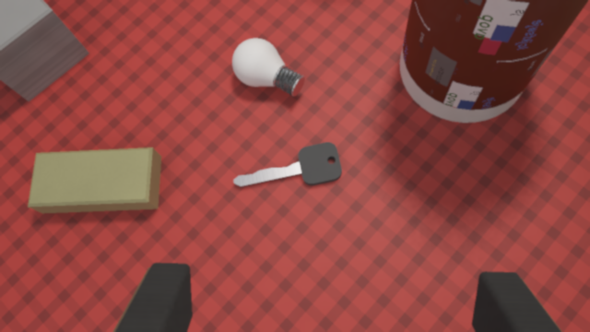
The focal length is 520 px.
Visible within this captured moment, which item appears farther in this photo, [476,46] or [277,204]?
[277,204]

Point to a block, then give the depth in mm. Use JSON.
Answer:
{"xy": [96, 181], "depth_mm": 251}

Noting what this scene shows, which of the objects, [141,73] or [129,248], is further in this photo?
[141,73]

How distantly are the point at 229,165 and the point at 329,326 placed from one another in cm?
9.3

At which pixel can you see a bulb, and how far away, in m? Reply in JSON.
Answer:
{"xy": [265, 67], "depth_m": 0.258}

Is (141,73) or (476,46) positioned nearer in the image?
(476,46)

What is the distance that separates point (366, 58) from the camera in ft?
0.911

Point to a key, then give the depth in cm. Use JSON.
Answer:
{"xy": [306, 167], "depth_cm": 25.7}

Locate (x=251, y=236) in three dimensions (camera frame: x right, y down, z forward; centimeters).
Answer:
(-2.1, 3.4, 25.2)

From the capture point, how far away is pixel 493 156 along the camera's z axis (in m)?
0.254

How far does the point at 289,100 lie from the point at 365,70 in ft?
0.142

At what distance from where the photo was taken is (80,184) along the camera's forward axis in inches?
9.88

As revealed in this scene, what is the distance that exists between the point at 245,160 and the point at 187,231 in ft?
0.148

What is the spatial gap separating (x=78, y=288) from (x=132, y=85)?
0.110 meters

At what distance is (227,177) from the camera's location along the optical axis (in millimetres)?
263

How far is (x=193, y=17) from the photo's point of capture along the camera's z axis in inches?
11.64

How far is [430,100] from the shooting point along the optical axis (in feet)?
0.831

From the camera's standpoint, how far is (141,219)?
0.259 m

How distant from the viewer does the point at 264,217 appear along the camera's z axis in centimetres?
25.4

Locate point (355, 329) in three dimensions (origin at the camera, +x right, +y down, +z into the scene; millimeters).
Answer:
(27, 74, 234)
